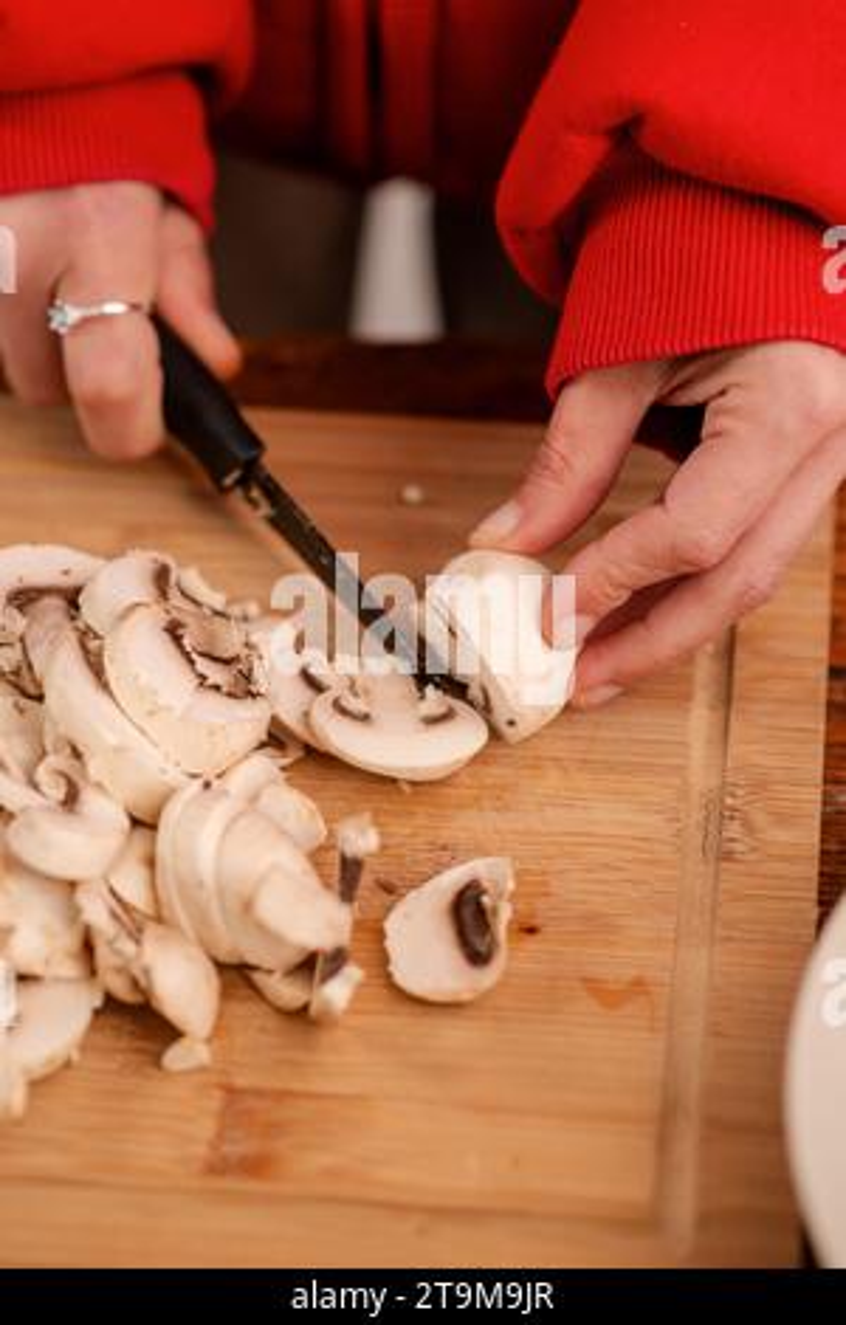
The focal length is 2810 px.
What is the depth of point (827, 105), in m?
0.61
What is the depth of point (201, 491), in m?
0.71
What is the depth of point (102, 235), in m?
0.69
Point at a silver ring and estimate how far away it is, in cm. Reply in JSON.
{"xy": [88, 314], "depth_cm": 68.7}
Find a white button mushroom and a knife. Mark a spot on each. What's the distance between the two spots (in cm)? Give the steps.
White button mushroom: pixel (503, 638), depth: about 63.0 cm
Knife: pixel (269, 497), depth: about 68.3 cm
Difference across the image: about 6.5 cm
Depth difference = 68.3 - 63.0 = 5.3 cm
Total distance = sqrt(difference across the image^2 + depth difference^2) = sqrt(6.5^2 + 5.3^2) = 8.4 cm
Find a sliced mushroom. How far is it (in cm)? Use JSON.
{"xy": [97, 717], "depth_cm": 60.0}
